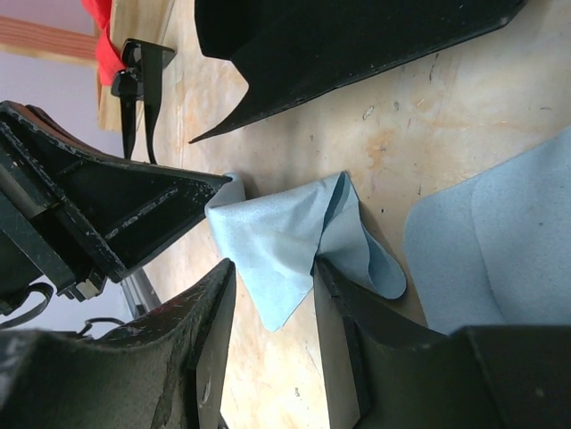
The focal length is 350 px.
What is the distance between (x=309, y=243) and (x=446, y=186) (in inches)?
2.37

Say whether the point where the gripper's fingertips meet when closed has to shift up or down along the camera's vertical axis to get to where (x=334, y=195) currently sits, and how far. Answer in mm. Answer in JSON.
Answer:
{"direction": "up", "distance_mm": 29}

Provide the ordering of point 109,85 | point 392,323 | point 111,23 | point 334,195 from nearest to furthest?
point 392,323 → point 334,195 → point 111,23 → point 109,85

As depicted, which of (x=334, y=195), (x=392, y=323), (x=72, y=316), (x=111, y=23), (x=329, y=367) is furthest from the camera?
(x=72, y=316)

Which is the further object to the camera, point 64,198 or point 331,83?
point 64,198

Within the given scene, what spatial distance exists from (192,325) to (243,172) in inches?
5.89

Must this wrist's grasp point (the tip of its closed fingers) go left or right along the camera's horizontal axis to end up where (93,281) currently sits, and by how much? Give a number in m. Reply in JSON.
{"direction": "left", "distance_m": 0.089}

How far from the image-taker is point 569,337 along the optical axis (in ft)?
0.111

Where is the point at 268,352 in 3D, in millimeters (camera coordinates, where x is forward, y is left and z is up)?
(199, 10, -77)

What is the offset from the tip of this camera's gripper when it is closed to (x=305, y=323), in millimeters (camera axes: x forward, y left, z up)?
(18, -13, -31)

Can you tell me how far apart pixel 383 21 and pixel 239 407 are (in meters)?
0.236

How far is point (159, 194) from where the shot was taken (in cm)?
19.1

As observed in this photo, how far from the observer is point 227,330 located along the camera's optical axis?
0.406ft

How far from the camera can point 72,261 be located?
16.6 cm

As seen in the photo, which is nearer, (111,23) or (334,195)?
(334,195)

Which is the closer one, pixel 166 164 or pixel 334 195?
pixel 334 195

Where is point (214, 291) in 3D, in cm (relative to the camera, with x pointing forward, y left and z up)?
(10.5, 2.1, -2.2)

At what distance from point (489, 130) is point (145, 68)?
311 mm

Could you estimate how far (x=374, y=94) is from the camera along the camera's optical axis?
4.95 inches

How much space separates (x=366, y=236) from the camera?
0.127 m

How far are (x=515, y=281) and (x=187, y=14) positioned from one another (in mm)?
328

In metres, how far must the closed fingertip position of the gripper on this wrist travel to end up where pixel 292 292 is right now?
0.017

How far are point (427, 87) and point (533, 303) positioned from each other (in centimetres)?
6.7

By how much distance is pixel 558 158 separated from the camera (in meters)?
0.079

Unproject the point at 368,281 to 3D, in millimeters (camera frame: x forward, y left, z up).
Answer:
(125, -30, -23)

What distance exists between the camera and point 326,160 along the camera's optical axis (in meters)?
0.150

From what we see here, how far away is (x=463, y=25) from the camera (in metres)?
0.070
